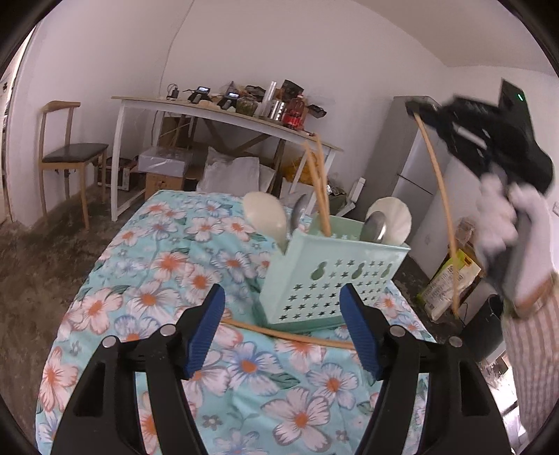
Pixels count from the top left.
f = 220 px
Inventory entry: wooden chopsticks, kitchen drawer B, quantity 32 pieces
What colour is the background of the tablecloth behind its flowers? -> Light blue
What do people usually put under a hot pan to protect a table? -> A trivet
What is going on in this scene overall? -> A table covered in a floral cloth holds a pale green container full of utensils, with a wooden stick lying beside it. Two dark gripper fingers reach in from the bottom, and another black robotic gripper at the right holds up a wooden stick. Behind the table are a chair, a cluttered desk and a tall grey appliance against a pale wall.
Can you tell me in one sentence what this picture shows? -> A mint-green utensil holder with spoons and chopsticks stands on a flowered tablecloth, with black gripper fingers in the foreground and a robot arm holding a wooden stick at the right.
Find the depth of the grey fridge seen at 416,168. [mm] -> 1620 millimetres.
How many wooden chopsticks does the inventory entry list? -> The entry lists 32 pieces.
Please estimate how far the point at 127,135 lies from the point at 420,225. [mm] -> 3040 millimetres.
